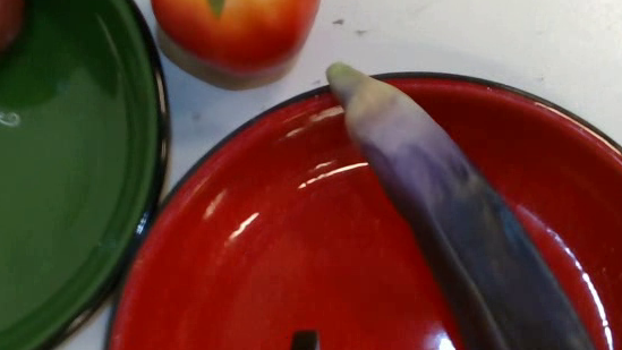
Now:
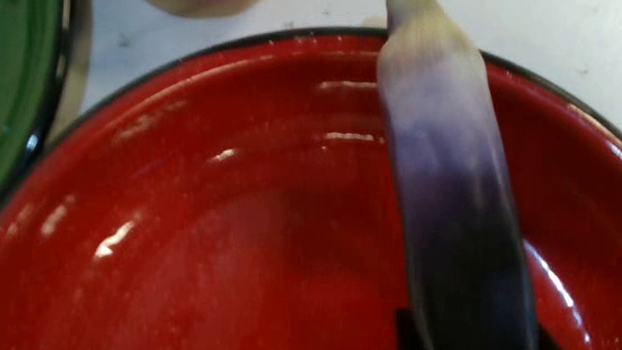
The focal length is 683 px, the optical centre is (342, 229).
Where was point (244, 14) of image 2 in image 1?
[280, 80]
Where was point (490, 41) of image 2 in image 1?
[467, 68]
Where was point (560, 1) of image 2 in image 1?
[513, 31]
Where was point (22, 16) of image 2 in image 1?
[117, 110]
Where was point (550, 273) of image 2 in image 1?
[546, 229]
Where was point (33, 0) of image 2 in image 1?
[127, 97]
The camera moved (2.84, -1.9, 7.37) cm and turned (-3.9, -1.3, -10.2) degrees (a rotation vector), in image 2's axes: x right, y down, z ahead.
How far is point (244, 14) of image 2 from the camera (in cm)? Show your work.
Match in image 1: (280, 80)
Lens distortion: small
Corrected for the turn = (280, 80) rotated by (3.9, 1.3, 10.2) degrees = (327, 24)
Shift in x = 327 − 244 = 83 px
Pixels from centre = 327 − 342 = -15 px
Depth = (focal length × move right − pixels from centre × move ahead) / shift = (683 × 2.84 − (-15) × 7.37) / 83 = (1939.72 − (-110.55)) / 83 = 2050.27 / 83 = 24.7 cm
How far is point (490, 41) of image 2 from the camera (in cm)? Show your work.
Match in image 1: (467, 68)
Lens distortion: small
Corrected for the turn = (467, 68) rotated by (3.9, 1.3, 10.2) degrees = (517, 44)
Shift in x = 517 − 490 = 27 px
Pixels from centre = 517 − 342 = 175 px
Depth = (focal length × move right − pixels from centre × move ahead) / shift = (683 × 2.84 − 175 × 7.37) / 27 = (1939.72 − 1289.75) / 27 = 649.97 / 27 = 24.1 cm
